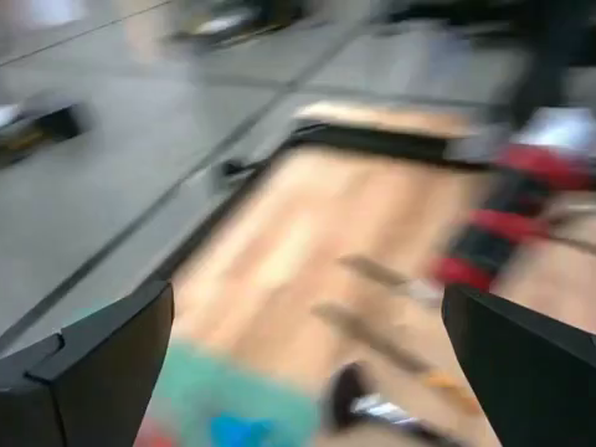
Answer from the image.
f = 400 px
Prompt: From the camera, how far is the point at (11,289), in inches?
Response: Maybe 67.9 inches.

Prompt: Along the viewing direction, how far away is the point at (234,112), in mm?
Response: I'd estimate 2983 millimeters.

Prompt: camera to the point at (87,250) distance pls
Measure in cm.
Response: Estimated at 190.6 centimeters.

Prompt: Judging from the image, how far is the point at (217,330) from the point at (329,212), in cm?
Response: My estimate is 23.8 centimeters.

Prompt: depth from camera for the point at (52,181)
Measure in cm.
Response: It's 240.3 centimeters away.

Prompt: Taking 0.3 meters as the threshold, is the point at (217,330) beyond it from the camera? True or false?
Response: True

